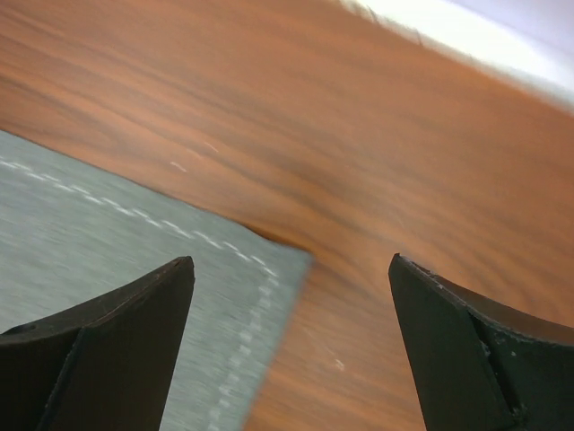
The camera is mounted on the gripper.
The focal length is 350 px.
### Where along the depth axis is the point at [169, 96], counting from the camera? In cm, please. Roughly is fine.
25

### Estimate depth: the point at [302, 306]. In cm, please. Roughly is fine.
26

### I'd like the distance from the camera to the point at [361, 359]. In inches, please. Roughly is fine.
10

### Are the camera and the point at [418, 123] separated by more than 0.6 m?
No.

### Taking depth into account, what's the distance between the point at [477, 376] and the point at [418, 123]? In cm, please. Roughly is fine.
20

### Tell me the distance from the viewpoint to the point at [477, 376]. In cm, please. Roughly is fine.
8

